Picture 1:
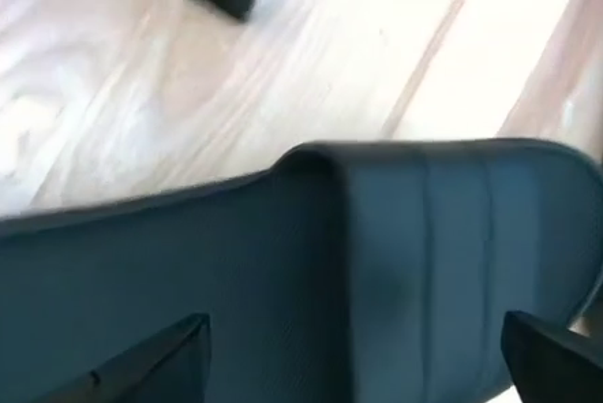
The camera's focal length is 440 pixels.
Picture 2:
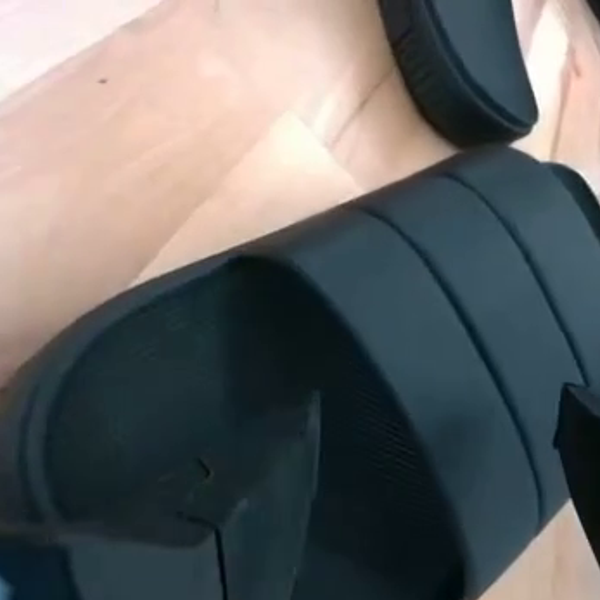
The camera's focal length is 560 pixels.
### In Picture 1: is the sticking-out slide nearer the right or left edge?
left

